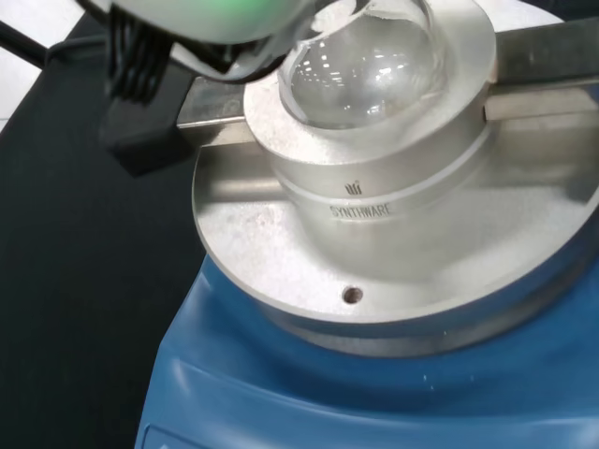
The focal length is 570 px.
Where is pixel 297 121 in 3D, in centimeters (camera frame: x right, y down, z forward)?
(-0.2, -3.1, 17.1)

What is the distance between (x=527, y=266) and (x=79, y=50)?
45.0cm

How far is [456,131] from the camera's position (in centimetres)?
15.6

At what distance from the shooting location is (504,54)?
0.165 meters

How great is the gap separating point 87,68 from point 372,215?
1.237 ft

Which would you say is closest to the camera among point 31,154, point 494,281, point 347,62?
point 494,281

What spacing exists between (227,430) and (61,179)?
0.273 meters

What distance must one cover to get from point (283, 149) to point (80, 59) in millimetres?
379

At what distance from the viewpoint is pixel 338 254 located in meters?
0.173

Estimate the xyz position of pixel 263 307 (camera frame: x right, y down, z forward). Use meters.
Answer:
(-0.012, 0.026, 0.183)

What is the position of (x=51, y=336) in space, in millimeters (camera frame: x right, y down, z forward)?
(-136, 60, 314)

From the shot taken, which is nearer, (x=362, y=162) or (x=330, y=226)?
(x=362, y=162)

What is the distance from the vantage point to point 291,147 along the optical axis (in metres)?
0.167

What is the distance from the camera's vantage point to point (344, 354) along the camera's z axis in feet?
0.618

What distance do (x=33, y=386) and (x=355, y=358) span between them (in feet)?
0.642

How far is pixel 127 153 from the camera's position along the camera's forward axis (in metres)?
0.201

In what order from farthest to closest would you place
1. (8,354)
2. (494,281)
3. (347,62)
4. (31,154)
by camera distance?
(31,154)
(8,354)
(347,62)
(494,281)

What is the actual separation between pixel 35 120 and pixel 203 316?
311 mm

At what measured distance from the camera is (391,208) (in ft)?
0.551

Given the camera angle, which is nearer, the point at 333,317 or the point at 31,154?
the point at 333,317

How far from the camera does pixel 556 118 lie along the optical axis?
0.555 feet

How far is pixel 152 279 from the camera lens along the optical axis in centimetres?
31.4
